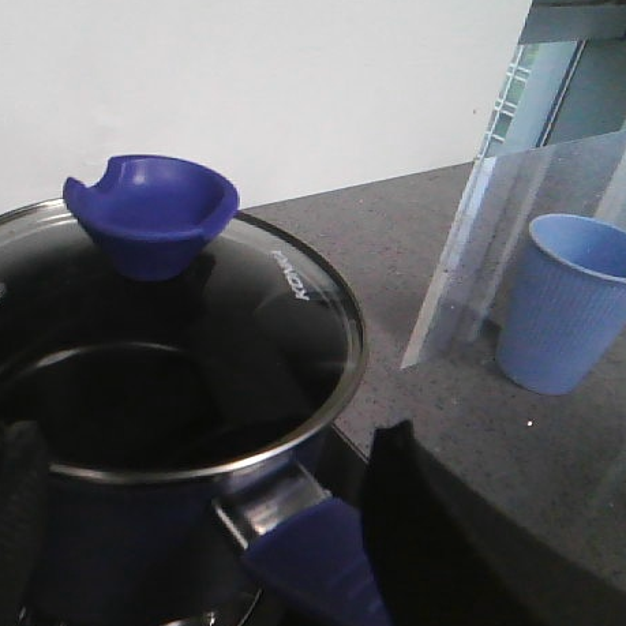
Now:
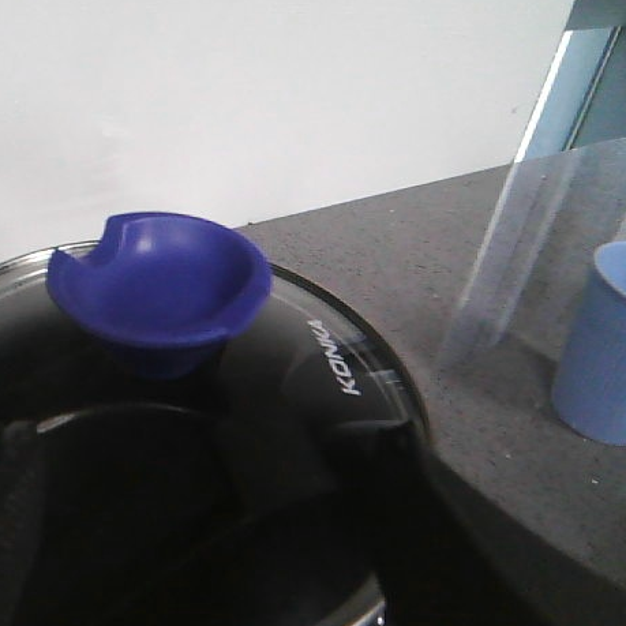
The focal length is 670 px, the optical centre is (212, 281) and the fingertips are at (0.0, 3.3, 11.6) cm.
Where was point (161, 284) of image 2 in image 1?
[153, 208]
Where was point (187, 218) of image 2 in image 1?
[174, 160]
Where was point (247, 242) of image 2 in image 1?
[221, 177]
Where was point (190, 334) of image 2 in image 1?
[176, 232]
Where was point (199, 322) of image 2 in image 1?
[183, 226]
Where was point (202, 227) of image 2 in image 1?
[185, 167]
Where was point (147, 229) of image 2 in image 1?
[142, 167]
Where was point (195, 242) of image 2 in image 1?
[180, 177]
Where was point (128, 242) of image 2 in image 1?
[126, 176]
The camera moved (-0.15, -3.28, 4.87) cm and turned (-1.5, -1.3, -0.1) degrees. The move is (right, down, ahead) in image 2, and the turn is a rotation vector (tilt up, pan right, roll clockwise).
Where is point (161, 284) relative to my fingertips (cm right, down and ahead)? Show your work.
In image 1: (153, 208)
Lens distortion: small
With the camera's turn undone = (153, 208) rotated by (1.5, 1.3, 0.1) degrees = (168, 190)
Shift in y = 190 - 284 = -94 px
Pixels from centre = 190 - 281 = -91 px
Depth = (focal length * move down - pixels from centre * move ahead) / shift = (670 * (-3.28) - (-91) * 4.87) / (-94) = (-2197.6 - (-443.17)) / (-94) = -1754.43 / (-94) = 18.7 cm
Right of the camera = (x - centre x) * depth / focal length = (161 - 212) * 18.7 / 670 = -1.4 cm
Down from the camera = (y - centre y) * depth / focal length = (284 - 281) * 18.7 / 670 = 0.1 cm
From the fingertips = (right, down, depth) - fingertips = (-1.4, 0.1, 18.7) - (0.0, 3.3, 11.6) = (-1.4, -3.2, 7.1) cm
Is that point where the fingertips would close? no
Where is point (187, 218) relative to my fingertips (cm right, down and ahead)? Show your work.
In image 1: (174, 160)
Lens distortion: small
With the camera's turn undone = (174, 160) rotated by (1.5, 1.3, 0.1) degrees = (189, 142)
Shift in y = 142 - 218 = -76 px
Pixels from centre = 142 - 281 = -139 px
Depth = (focal length * move down - pixels from centre * move ahead) / shift = (670 * (-3.28) - (-139) * 4.87) / (-76) = (-2197.6 - (-676.93)) / (-76) = -1520.67 / (-76) = 20.0 cm
Right of the camera = (x - centre x) * depth / focal length = (187 - 212) * 20.0 / 670 = -0.7 cm
Down from the camera = (y - centre y) * depth / focal length = (218 - 281) * 20.0 / 670 = -1.9 cm
From the fingertips = (right, down, depth) - fingertips = (-0.7, -1.9, 20.0) - (0.0, 3.3, 11.6) = (-0.7, -5.2, 8.4) cm
Is that point where the fingertips would close? no
